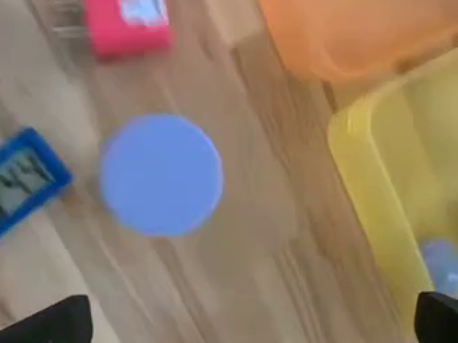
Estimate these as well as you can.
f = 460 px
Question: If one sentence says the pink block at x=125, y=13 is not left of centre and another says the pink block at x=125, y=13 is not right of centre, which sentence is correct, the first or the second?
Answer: The second.

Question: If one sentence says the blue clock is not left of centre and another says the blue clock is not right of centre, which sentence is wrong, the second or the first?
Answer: The first.

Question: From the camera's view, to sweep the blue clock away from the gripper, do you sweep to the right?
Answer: No.

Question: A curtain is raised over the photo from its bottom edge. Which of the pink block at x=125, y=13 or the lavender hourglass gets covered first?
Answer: The lavender hourglass.

